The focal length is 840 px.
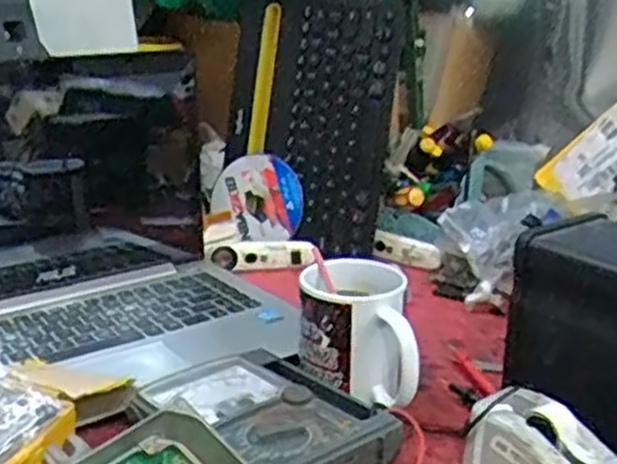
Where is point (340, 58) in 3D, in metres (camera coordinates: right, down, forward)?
(0.036, -0.191, 0.923)

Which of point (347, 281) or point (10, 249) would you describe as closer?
point (347, 281)

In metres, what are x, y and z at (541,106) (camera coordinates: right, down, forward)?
(0.297, -0.160, 1.077)

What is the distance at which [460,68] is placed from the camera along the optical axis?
3.400 ft

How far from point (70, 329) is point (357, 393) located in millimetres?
270

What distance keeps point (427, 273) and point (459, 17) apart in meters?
0.339

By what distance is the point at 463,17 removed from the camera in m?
1.029

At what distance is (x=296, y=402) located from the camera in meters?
0.571

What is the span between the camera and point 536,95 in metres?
1.060

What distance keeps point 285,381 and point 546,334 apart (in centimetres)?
19.1

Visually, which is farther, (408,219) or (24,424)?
(408,219)

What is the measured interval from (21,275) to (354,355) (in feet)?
1.372

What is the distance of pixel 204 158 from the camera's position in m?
0.998

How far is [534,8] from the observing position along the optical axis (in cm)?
101.3

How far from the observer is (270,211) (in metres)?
0.953

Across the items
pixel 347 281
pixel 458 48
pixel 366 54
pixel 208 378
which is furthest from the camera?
pixel 458 48

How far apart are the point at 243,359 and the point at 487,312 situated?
0.944 feet

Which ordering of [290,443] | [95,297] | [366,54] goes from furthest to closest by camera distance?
1. [366,54]
2. [95,297]
3. [290,443]

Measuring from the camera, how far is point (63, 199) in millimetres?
1045

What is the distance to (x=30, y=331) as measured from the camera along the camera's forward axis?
725mm

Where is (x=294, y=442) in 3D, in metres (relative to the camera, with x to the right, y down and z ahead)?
(-0.009, 0.133, 0.530)

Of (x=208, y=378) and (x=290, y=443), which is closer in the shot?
(x=290, y=443)
